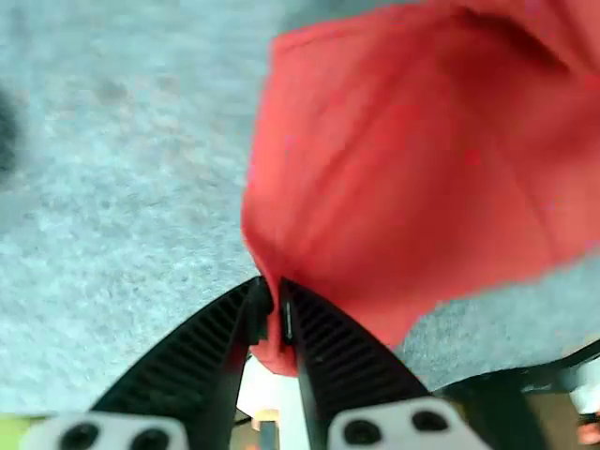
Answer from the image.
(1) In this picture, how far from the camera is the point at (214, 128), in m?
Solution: Roughly 0.154 metres from the viewpoint.
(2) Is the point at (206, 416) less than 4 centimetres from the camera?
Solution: No
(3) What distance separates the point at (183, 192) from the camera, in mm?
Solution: Looks like 173 millimetres.
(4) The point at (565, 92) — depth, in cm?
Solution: About 14.5 centimetres.
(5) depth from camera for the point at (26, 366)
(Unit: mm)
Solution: The point at (26, 366) sits about 258 millimetres away.
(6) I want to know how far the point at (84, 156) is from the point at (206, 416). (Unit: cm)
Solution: Just about 11.6 centimetres.
